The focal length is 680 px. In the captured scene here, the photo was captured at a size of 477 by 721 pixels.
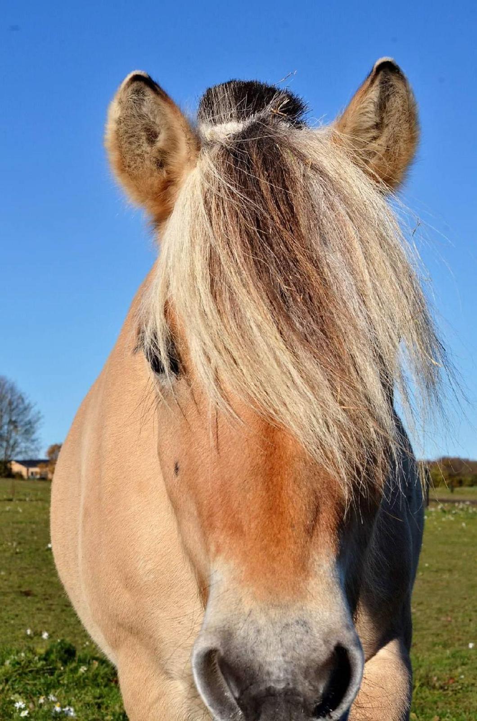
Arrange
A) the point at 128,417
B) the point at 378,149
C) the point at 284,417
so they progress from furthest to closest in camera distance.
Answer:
the point at 128,417, the point at 378,149, the point at 284,417

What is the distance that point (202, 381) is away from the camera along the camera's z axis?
7.43 feet

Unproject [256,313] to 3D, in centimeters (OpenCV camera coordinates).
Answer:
(6, -15, 215)

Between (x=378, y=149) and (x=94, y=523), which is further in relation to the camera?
(x=94, y=523)

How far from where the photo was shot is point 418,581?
39.9ft

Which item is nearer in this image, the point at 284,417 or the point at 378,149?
the point at 284,417

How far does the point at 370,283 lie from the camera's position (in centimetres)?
228

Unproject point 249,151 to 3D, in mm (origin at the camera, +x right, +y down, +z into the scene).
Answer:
(40, -786, 2551)

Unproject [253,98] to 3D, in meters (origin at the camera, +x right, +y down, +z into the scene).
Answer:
(0.07, -1.28, 3.30)

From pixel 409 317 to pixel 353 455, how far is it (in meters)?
0.57

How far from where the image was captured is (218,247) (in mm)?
2322

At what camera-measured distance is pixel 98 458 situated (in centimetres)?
369

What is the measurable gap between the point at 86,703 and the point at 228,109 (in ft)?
16.0

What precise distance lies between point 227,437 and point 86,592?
7.21ft

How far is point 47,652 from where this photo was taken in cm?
643

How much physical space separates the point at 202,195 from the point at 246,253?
0.38 metres

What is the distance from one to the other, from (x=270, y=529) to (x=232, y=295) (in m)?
0.78

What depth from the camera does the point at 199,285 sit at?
2291mm

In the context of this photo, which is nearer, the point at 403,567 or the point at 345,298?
the point at 345,298

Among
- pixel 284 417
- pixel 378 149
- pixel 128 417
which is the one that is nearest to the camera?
pixel 284 417

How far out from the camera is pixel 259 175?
8.02ft

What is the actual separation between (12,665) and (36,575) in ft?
16.5

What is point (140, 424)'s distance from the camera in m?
3.21
